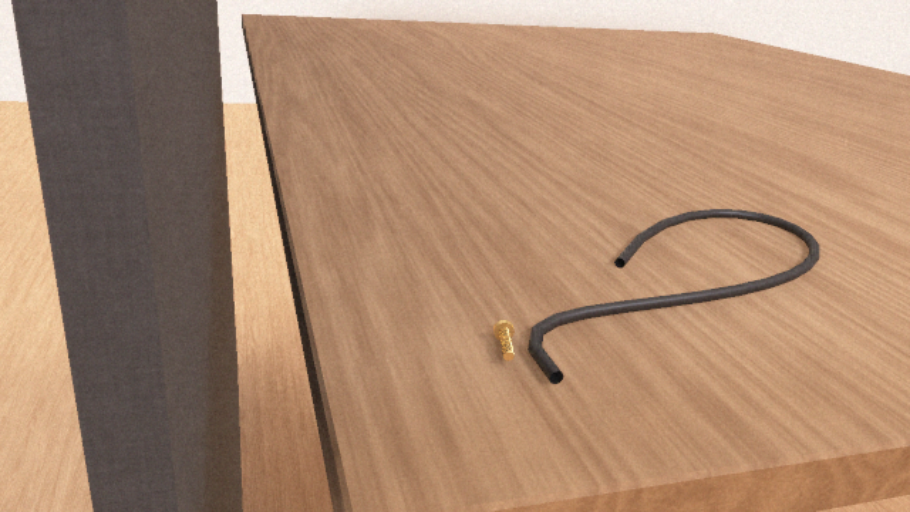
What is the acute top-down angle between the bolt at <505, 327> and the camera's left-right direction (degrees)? ~88°
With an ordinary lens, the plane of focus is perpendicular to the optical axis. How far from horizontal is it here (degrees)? ~67°
